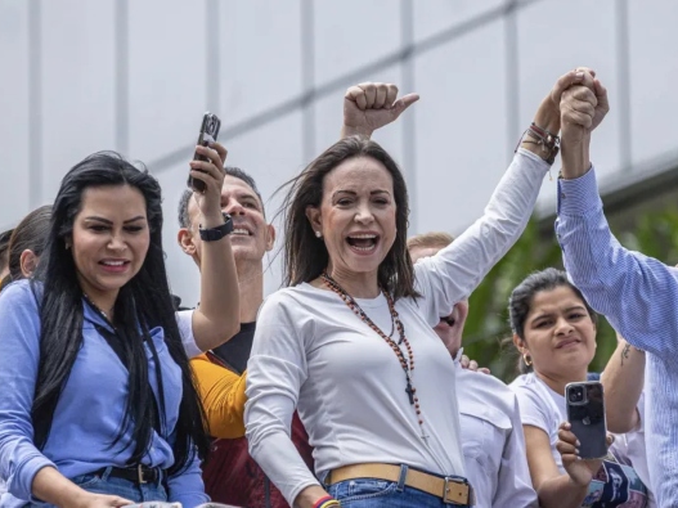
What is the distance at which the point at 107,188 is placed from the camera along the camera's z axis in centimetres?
971

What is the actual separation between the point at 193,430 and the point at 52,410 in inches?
23.6

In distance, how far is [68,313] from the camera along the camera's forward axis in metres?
9.41

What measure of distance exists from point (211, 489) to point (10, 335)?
166cm

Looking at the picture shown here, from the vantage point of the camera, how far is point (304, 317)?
31.7 ft

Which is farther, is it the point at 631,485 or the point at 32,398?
the point at 631,485

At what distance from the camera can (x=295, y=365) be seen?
31.2 feet

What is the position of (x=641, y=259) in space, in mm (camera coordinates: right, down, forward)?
(869, 15, 10396)

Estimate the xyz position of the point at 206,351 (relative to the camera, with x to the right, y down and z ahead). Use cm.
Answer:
(-40, 29, 1081)

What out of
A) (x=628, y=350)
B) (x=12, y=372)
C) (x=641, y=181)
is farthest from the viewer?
(x=641, y=181)

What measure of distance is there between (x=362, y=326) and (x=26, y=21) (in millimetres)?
23662

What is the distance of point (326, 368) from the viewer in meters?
9.54

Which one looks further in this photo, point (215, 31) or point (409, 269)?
point (215, 31)

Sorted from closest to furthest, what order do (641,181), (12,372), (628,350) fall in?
(12,372) → (628,350) → (641,181)

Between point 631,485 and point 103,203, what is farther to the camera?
point 631,485

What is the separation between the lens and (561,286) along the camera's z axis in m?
12.2

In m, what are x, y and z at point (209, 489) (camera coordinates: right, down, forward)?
(-0.38, 0.69, 10.69)

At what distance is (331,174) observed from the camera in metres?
10.2

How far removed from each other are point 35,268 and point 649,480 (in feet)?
8.06

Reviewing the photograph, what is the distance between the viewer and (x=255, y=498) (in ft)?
34.7

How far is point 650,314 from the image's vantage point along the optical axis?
33.9 ft

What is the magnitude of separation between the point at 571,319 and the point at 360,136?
200 centimetres

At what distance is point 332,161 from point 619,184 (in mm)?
18900
